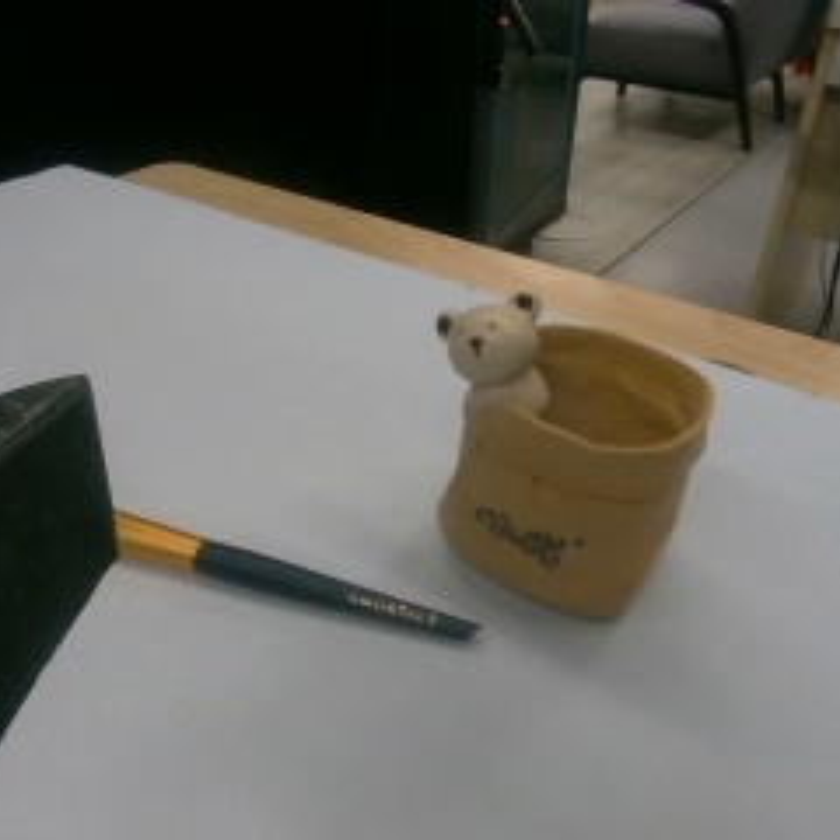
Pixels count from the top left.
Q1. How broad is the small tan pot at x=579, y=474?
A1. About 0.072m.

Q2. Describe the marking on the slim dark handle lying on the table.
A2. It has small, light-coloured lettering printed near its tapered end.

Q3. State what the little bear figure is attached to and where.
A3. The little bear is on the rim of the tan pot.

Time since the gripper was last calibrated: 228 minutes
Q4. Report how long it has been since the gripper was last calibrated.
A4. It has been 228 minutes since the gripper was last calibrated.

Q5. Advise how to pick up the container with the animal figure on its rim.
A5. Grip it gently around its body and avoid pulling on the animal figure, which could be fragile.

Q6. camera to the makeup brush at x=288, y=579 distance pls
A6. About 0.264m.

